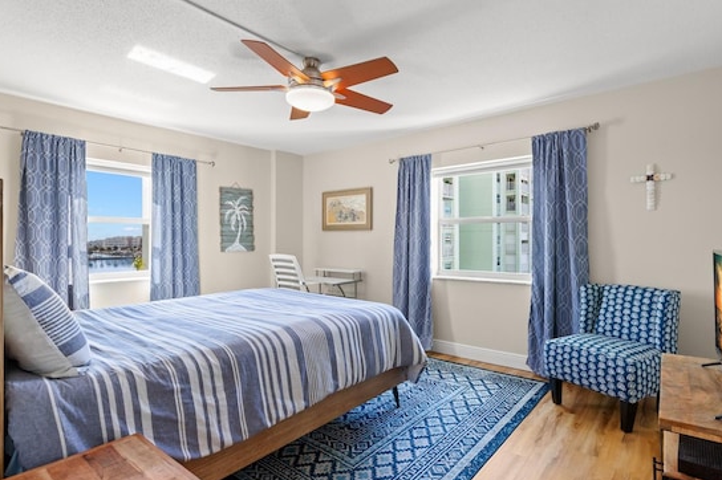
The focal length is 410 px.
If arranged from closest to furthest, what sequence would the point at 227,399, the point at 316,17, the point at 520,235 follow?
the point at 227,399, the point at 316,17, the point at 520,235

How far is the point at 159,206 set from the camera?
13.4 ft

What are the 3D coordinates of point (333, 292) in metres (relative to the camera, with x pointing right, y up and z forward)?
(-0.34, -0.66, 5.23)

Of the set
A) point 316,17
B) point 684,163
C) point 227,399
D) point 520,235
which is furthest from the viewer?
point 520,235

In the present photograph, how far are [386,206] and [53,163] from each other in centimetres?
309

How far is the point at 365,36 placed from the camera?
2.33m

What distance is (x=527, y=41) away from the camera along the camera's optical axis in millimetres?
2428

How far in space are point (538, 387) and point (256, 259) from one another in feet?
11.0

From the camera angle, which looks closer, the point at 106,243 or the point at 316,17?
the point at 316,17

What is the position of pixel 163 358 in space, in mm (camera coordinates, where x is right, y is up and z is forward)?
(-809, -488, 1711)

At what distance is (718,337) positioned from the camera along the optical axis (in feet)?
5.52

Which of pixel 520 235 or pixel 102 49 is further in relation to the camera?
pixel 520 235

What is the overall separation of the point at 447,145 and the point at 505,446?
279 cm

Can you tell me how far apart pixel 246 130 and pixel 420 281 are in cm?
239

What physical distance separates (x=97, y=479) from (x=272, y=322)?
111 centimetres

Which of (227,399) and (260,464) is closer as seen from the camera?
(227,399)

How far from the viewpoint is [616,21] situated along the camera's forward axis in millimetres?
2211

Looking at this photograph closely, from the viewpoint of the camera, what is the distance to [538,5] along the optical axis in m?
2.07

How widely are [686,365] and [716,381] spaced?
0.63ft

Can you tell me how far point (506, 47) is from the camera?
8.19ft

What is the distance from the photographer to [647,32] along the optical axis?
2.33 m

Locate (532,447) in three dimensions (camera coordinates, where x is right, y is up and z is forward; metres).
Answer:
(0.97, -1.18, 2.34)

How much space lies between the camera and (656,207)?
9.91ft
